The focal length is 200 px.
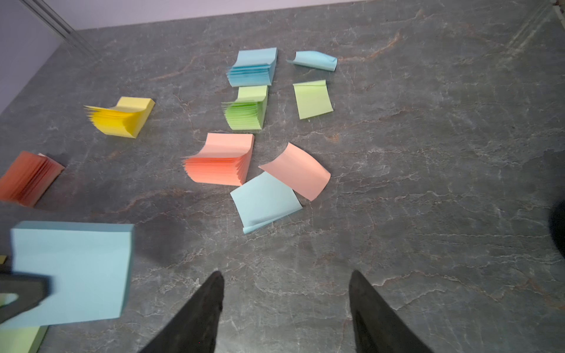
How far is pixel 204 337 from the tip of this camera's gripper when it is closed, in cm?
3.8

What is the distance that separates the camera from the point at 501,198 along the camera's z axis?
21.5 cm

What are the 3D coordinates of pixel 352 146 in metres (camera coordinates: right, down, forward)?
(0.095, -0.032, 0.272)

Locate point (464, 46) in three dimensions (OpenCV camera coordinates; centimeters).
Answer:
(27.7, -17.9, 30.2)

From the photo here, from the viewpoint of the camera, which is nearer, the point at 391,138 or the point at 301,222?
the point at 301,222

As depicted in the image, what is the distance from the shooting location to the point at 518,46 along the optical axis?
285 millimetres

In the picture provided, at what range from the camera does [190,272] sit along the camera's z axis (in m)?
0.245

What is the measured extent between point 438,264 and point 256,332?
199 mm

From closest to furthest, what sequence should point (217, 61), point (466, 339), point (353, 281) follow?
1. point (353, 281)
2. point (466, 339)
3. point (217, 61)

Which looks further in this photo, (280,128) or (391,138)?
(280,128)

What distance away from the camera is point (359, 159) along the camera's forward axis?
26.3 cm

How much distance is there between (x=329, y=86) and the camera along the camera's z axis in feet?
1.053

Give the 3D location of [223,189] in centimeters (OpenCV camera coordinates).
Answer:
(-8.6, 2.4, 28.3)

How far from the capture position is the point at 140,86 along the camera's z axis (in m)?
0.416

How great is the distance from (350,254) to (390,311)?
0.161 metres

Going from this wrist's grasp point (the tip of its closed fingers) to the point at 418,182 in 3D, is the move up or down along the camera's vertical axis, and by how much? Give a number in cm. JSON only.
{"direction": "up", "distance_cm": 3.8}

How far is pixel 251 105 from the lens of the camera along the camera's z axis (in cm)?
29.3

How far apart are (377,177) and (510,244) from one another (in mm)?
136

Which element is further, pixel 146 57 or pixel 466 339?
pixel 146 57

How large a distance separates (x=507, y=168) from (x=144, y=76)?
0.622 m

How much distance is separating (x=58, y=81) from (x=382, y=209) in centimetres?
76.0

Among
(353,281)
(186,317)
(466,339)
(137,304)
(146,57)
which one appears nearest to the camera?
(186,317)

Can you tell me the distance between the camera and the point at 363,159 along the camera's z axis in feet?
0.858

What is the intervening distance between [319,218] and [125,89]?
47.7 cm

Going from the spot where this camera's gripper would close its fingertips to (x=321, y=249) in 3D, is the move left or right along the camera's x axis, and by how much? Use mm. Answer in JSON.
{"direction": "right", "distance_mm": 43}

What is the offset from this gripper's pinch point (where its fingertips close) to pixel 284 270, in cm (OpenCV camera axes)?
(0.0, 5.5, 13.1)

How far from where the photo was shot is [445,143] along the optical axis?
250 millimetres
